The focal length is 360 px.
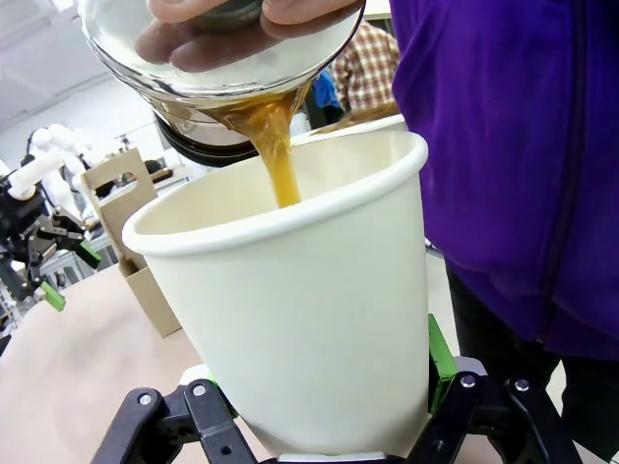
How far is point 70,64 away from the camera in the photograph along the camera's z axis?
361.3cm

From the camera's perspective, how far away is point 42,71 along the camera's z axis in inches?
127.92

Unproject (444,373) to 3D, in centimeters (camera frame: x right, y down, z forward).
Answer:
(4.2, 4.4, 10.2)

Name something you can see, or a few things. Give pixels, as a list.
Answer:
- cup [300,330]
- drink [274,152]

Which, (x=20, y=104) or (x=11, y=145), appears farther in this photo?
(x=11, y=145)

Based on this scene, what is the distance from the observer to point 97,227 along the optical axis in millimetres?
2130

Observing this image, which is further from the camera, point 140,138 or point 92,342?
point 140,138

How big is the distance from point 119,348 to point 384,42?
242.1 cm

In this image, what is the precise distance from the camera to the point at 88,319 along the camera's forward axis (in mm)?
516

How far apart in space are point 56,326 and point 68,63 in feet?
15.206

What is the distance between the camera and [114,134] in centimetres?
534.5

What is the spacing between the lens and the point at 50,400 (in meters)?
0.328

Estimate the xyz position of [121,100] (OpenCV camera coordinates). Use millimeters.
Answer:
(-3191, -2250, 5268)

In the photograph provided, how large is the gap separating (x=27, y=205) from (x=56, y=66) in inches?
183.16

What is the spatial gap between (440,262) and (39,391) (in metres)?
1.985

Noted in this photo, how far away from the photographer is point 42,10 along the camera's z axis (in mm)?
1915

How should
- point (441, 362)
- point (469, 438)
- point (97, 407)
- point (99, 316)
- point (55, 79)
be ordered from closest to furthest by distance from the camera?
point (441, 362)
point (469, 438)
point (97, 407)
point (99, 316)
point (55, 79)

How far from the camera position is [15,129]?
4.542m
